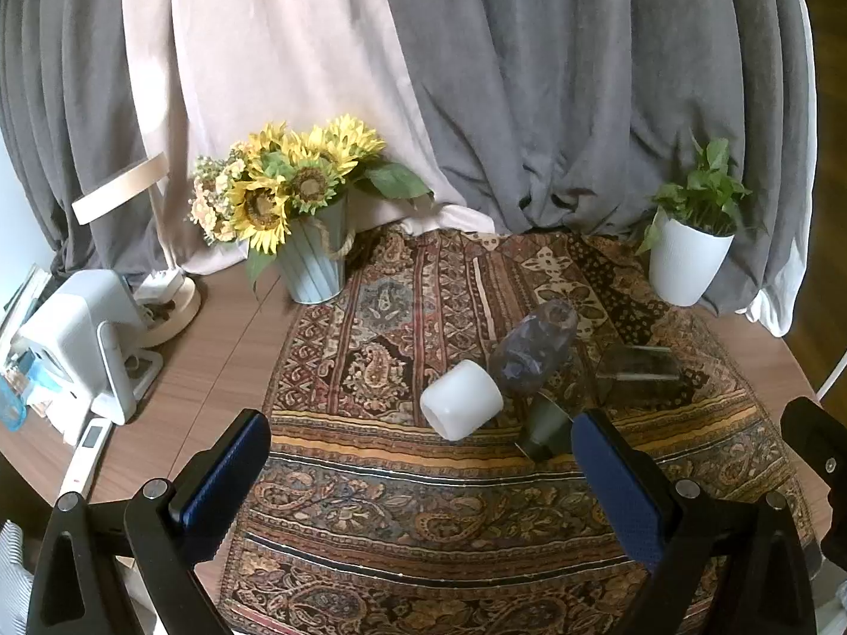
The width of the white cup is 7.4 centimetres.
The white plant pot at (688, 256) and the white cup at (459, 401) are 41.0 centimetres apart.
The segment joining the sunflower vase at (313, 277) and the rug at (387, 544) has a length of 38.2 centimetres.
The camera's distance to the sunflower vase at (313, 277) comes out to 53.0 centimetres.
